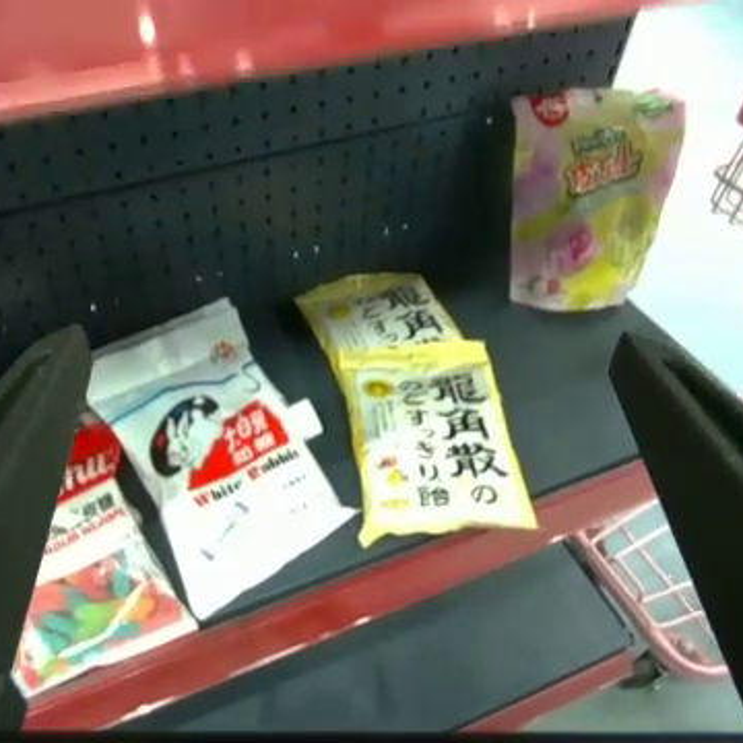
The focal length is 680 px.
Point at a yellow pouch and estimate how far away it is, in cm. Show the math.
Position in the image: (432, 442)
Edge pixels: (353, 450), (506, 431)
Size in the image = √((506 − 353)² + (450 − 431)²) = 154 px
Actual size ≈ 12.4 cm
Distance = focal length × actual size ÷ size in the image = 680 × 12.4 ÷ 154 = 54.8 cm
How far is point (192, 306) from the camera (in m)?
0.63
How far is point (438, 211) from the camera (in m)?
0.67
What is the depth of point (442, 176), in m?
0.64
